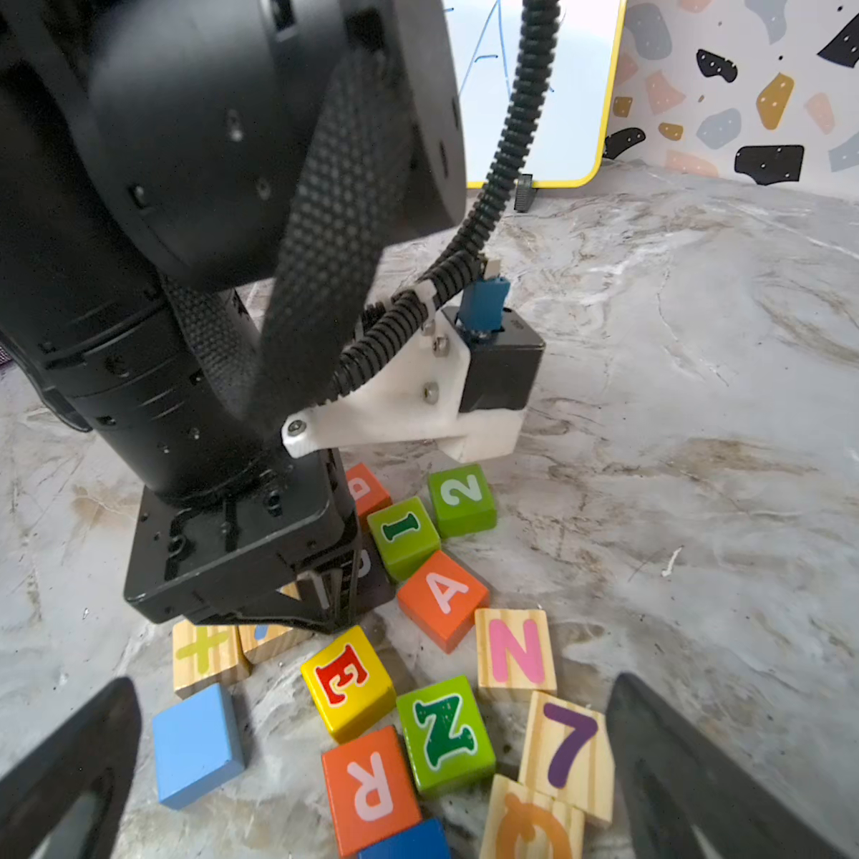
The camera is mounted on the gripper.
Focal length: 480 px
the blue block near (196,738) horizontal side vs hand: left
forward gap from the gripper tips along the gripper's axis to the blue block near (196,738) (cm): 5
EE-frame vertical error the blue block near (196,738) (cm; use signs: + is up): -10
